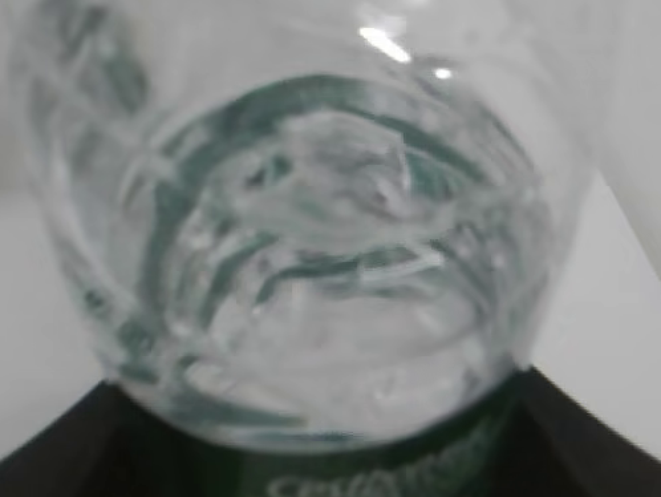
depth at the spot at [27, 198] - 0.24 meters.
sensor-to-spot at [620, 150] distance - 0.42 meters.
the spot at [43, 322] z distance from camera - 0.23 meters.
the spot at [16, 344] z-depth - 0.22 meters.
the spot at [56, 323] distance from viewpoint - 0.23 meters.
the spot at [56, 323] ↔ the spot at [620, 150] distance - 0.35 meters.
